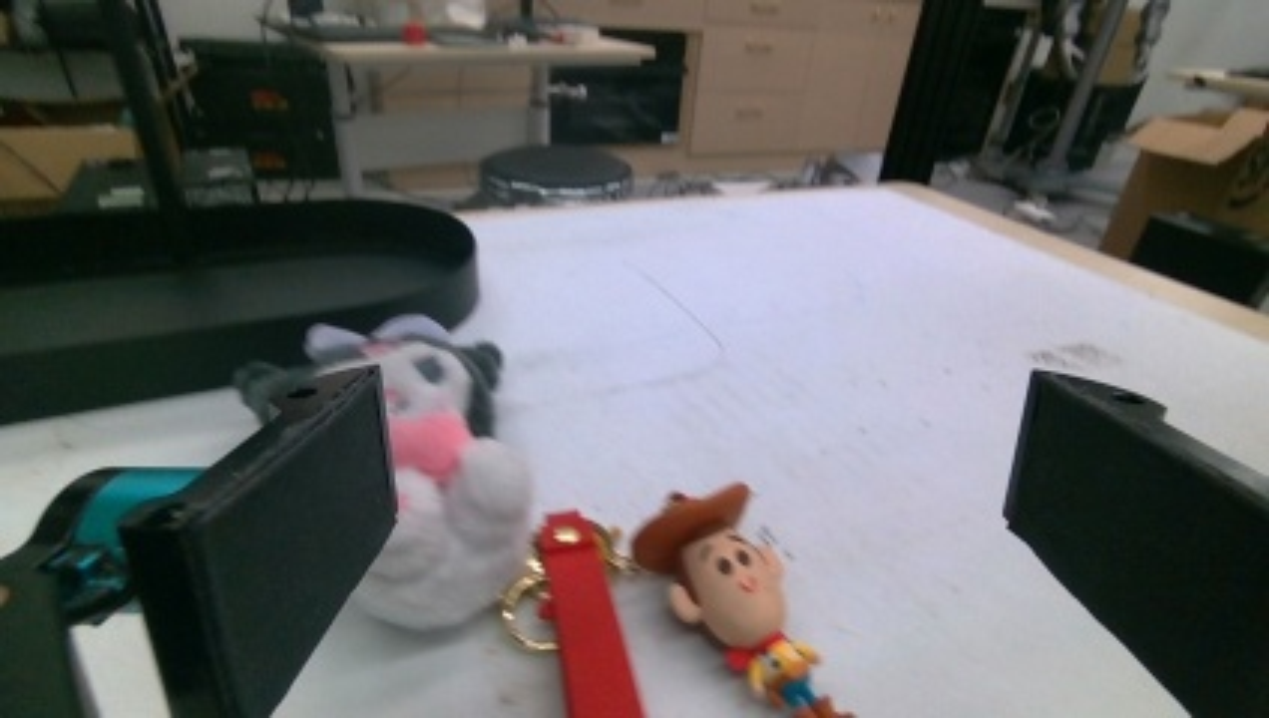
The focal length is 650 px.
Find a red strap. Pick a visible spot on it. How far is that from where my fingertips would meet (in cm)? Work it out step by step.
Where the fingertips would meet: at (690, 401), depth ≈ 11.4 cm
Red strap: at (570, 554), depth ≈ 19.3 cm
Ahead = object depth − fingertip depth = 19.3 − 11.4 = 7.9 cm
Right of the fingertips ≈ -2.9 cm
Down from the fingertips ≈ 5.1 cm
Straight-line distance = √(ahead² + right² + down²) = √(7.9² + (-2.9)² + 5.1²) = 9.8 cm
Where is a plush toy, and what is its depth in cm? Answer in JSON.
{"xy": [456, 548], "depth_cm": 16.4}
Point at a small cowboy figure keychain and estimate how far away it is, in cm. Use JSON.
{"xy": [725, 572], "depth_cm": 17.9}
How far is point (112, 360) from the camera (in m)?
0.25
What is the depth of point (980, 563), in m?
0.22
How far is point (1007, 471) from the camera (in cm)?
26.4
